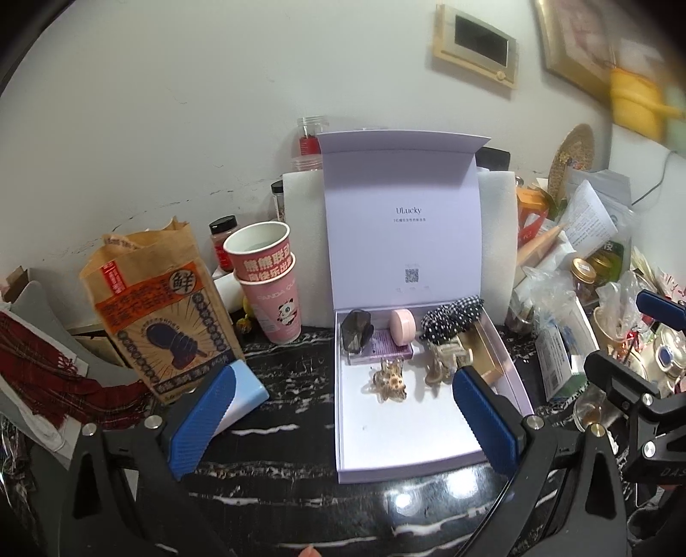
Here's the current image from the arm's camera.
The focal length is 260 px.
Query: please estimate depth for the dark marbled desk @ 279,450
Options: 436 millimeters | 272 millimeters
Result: 272 millimeters
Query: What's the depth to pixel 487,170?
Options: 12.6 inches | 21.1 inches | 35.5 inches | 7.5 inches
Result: 12.6 inches
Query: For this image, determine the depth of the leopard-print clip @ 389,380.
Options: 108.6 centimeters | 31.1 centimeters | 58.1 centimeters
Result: 31.1 centimeters
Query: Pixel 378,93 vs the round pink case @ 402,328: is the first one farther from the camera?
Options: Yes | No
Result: Yes
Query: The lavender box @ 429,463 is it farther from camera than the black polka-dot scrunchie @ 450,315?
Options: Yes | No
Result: No
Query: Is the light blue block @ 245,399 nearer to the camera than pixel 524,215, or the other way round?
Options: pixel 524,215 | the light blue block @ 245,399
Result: the light blue block @ 245,399
